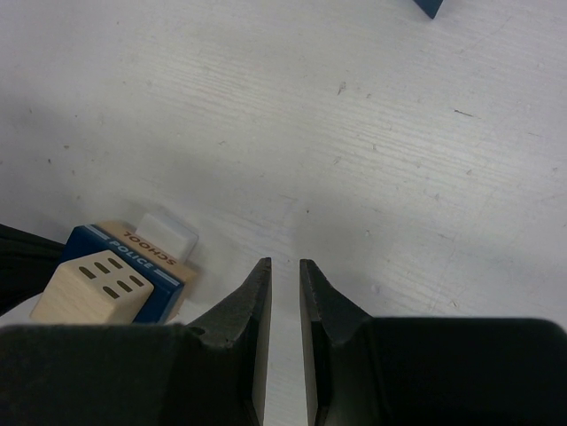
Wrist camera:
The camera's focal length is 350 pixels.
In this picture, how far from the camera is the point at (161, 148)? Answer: 8.0 inches
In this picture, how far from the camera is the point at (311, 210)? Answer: 7.5 inches
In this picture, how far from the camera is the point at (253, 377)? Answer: 2.8 inches
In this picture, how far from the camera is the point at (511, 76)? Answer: 6.6 inches
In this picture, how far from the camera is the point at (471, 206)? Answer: 6.9 inches
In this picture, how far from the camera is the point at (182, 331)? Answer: 1.4 inches
